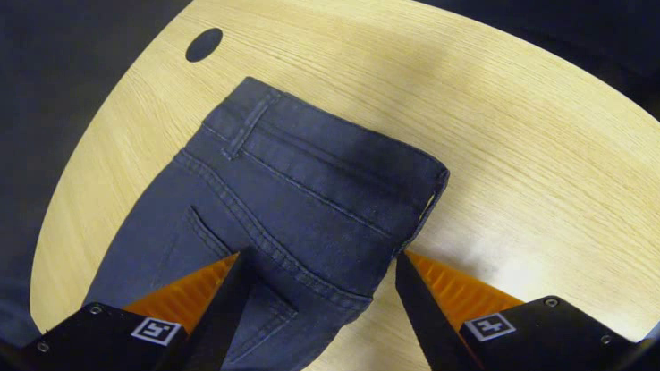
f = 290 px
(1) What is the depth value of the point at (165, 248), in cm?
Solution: 20.7 cm.
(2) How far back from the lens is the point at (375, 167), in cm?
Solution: 17.6 cm from the camera.
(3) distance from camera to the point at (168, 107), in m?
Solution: I'd estimate 0.271 m.
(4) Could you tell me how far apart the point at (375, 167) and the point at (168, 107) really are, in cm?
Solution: approx 24.1 cm
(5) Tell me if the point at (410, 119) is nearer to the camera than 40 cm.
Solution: Yep.
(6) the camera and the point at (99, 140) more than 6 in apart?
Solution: Yep.
